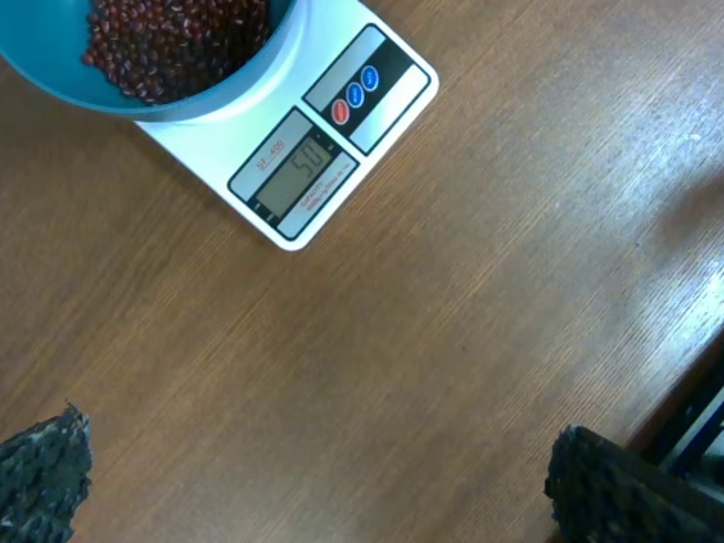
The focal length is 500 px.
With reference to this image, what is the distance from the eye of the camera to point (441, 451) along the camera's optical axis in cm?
33.0

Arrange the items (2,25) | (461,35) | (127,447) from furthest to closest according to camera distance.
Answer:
1. (461,35)
2. (127,447)
3. (2,25)

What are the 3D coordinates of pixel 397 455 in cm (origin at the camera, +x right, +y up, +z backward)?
(2.3, -12.1, -32.8)

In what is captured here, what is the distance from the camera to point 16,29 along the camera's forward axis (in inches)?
9.45

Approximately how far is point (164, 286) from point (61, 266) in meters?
0.071

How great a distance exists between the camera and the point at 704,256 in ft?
1.149

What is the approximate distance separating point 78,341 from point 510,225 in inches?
11.77

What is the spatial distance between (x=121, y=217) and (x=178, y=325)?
0.082m

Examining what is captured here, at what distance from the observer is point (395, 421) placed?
32.9cm

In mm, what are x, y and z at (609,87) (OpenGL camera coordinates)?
(170, 126, -352)

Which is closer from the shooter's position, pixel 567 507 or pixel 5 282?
pixel 567 507

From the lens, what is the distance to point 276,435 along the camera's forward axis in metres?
0.323

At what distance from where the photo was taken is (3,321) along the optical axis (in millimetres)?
314

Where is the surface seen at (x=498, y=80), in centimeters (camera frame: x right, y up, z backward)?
(9.3, 13.1, -34.7)

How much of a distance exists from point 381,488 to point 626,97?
0.313 meters

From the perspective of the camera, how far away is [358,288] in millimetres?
332

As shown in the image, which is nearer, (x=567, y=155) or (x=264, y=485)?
(x=264, y=485)

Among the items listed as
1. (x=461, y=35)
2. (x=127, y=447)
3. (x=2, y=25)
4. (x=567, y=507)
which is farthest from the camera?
(x=461, y=35)

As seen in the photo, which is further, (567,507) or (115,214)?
(115,214)

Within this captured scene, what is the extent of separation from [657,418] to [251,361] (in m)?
0.273

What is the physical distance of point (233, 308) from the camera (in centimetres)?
32.6

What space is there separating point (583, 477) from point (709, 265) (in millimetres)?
326

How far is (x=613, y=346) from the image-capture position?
0.342m
